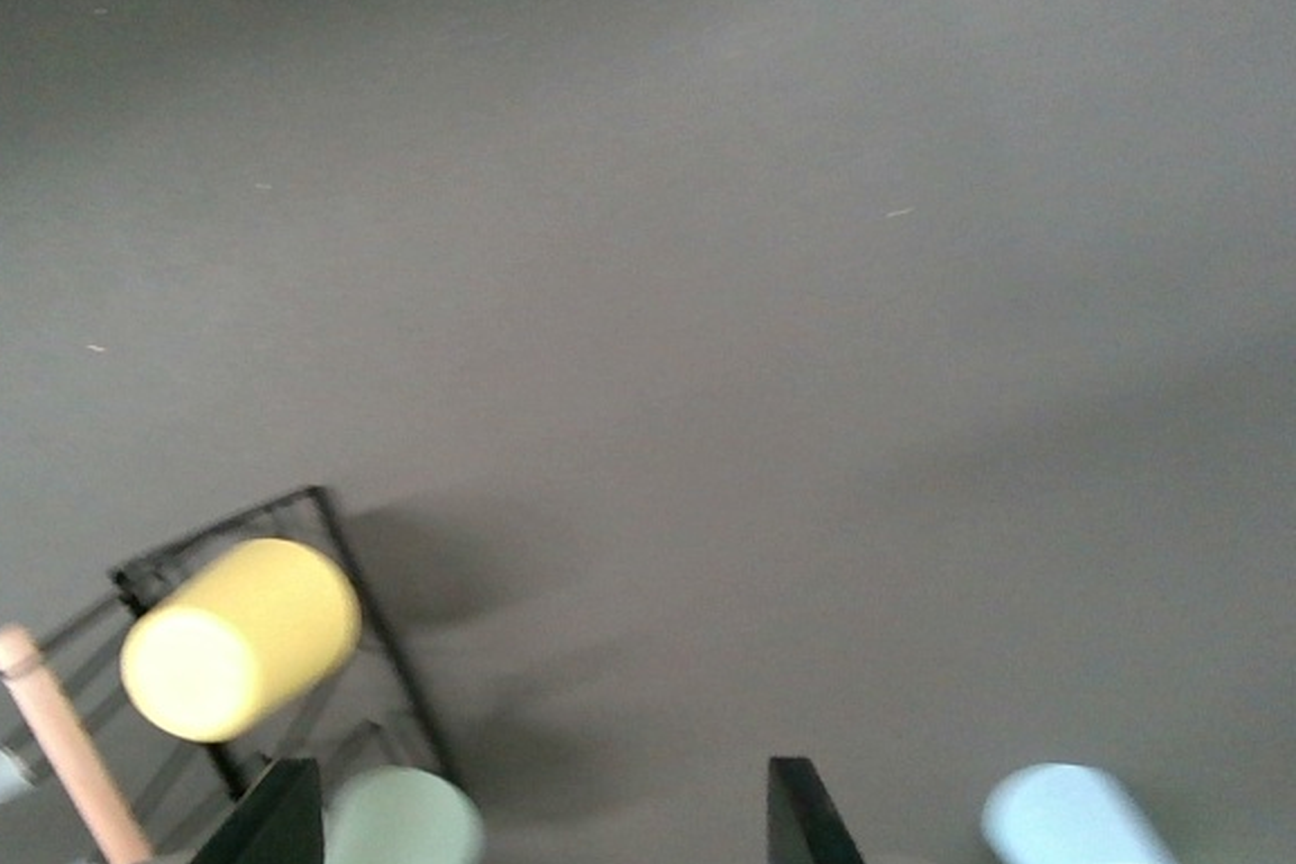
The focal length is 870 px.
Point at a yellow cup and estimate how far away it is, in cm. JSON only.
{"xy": [243, 636], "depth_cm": 34.9}
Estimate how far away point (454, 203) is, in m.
0.447
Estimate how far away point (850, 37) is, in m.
0.423
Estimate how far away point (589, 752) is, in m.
0.526
